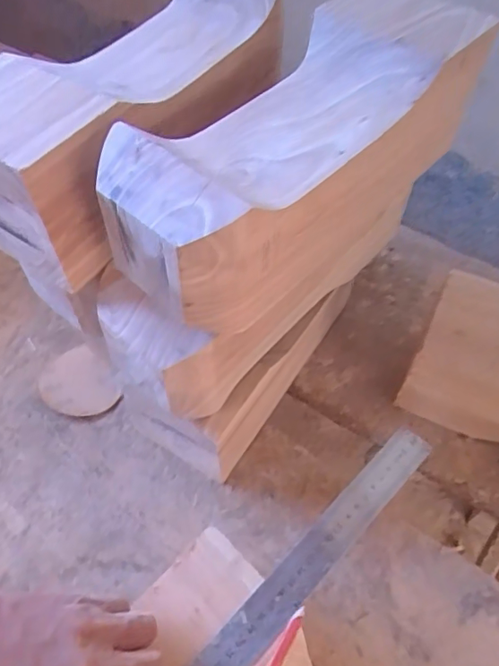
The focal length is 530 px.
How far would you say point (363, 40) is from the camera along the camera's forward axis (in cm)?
37.8

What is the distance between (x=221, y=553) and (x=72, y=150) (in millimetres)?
292

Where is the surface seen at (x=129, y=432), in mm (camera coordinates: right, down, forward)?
(-129, 107, 566)

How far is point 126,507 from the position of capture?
1.684 feet

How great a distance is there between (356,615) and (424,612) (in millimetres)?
59

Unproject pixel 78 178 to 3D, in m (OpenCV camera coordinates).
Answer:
(-0.110, -0.100, 0.334)

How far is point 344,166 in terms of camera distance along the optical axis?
0.328 m

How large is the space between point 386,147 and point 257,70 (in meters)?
0.146

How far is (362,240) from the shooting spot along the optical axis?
19.38 inches

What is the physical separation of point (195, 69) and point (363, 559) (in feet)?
1.458

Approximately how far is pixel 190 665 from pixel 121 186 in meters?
0.304

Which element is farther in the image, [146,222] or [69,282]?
[69,282]

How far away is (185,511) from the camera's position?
519mm

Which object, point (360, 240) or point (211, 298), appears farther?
point (360, 240)

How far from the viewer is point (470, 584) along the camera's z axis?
48.3 cm

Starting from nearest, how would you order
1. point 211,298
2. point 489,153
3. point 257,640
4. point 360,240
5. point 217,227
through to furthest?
point 217,227
point 211,298
point 257,640
point 360,240
point 489,153

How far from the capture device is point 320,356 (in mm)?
621

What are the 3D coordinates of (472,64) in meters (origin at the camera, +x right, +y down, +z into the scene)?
(0.165, -0.199, 0.395)

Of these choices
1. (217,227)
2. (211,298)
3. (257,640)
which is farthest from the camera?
(257,640)

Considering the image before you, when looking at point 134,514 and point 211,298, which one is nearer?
point 211,298

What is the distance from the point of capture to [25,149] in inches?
11.87

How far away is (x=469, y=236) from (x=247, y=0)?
1.796ft

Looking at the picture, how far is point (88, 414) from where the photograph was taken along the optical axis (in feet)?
1.889
